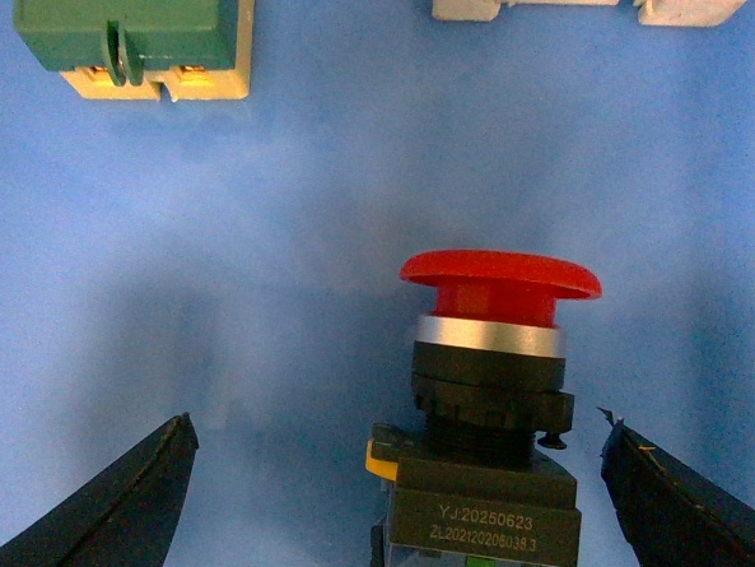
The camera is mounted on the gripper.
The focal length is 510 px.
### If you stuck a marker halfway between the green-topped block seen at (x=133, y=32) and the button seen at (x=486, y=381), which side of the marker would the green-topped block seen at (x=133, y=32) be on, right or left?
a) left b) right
a)

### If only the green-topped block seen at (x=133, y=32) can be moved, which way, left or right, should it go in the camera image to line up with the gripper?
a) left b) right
b)

